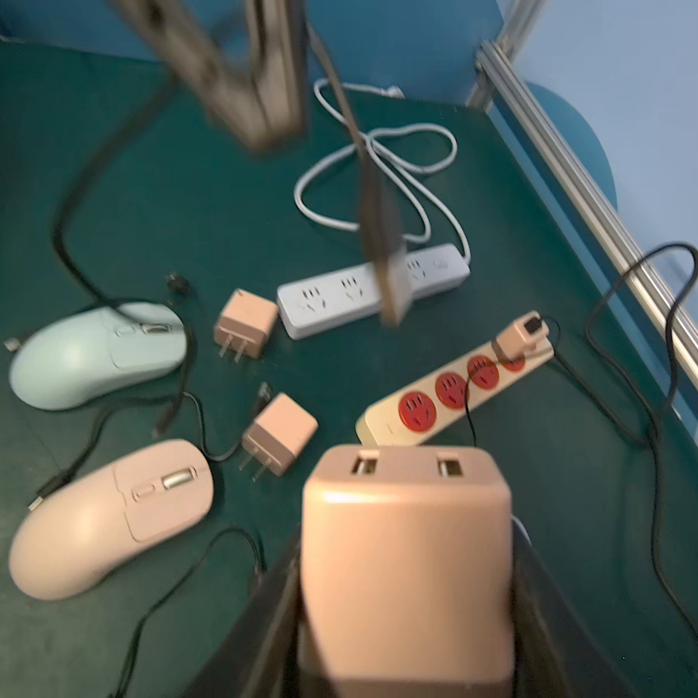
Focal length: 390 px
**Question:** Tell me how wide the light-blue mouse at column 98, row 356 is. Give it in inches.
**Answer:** approx. 2.5 in

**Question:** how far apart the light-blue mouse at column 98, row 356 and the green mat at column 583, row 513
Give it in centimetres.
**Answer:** approx. 46.4 cm

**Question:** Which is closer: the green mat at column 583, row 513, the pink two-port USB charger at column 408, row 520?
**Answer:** the pink two-port USB charger

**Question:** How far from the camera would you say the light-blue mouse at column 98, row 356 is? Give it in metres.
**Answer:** approx. 0.287 m

